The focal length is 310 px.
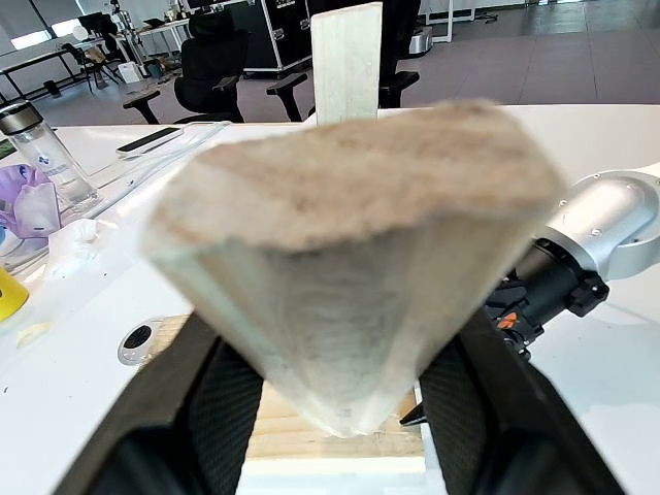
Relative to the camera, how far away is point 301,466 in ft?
0.593

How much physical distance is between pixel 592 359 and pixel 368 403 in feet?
0.741

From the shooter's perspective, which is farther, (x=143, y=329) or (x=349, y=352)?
(x=143, y=329)

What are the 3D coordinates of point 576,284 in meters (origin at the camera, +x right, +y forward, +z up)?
(0.145, 0.189, -0.009)

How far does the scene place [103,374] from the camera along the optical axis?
0.854 ft

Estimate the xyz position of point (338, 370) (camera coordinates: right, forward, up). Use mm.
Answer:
(0, 68, -22)

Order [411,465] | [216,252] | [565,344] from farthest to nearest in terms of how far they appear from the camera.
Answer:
[565,344]
[411,465]
[216,252]

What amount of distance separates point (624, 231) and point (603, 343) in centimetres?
9.5

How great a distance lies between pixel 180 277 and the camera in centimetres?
5.4

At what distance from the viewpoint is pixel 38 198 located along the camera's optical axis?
18.09 inches

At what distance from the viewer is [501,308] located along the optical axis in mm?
184

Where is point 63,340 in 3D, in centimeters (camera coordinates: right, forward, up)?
(-25.6, 29.2, -6.7)

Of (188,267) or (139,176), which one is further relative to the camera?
(139,176)

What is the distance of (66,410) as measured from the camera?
24.2 centimetres

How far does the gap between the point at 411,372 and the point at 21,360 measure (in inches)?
14.76

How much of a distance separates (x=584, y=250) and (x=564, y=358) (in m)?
0.089

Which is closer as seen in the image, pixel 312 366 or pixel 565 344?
pixel 312 366

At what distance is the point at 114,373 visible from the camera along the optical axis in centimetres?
26.0

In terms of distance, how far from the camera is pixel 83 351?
27.9 centimetres

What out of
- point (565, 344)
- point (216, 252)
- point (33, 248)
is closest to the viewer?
point (216, 252)

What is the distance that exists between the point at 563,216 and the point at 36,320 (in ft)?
1.557

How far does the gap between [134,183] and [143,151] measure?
136 millimetres

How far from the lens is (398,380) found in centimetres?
7.6
